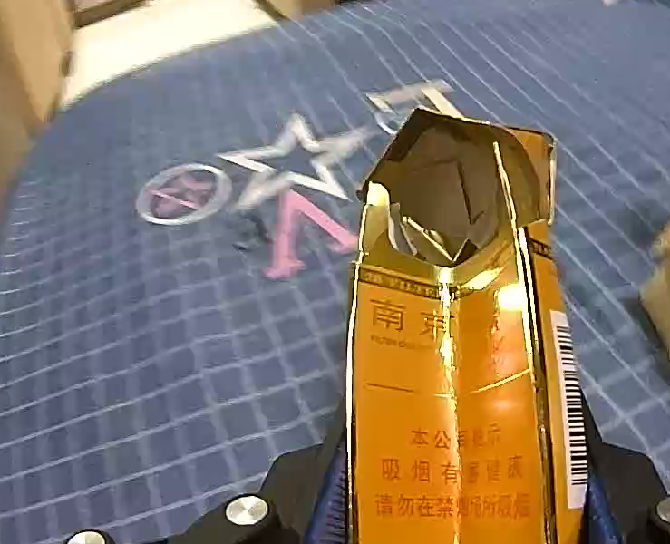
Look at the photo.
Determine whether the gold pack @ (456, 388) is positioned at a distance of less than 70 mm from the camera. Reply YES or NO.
NO.
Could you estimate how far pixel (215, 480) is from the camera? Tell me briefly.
130 mm.
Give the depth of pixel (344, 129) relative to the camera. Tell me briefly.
Maybe 229 mm.
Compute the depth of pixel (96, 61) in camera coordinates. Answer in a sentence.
Pixel (96, 61) sits about 1989 mm away.
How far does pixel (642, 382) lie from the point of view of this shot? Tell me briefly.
Depth: 124 mm.
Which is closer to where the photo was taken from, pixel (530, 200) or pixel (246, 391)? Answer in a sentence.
Pixel (530, 200) is closest.
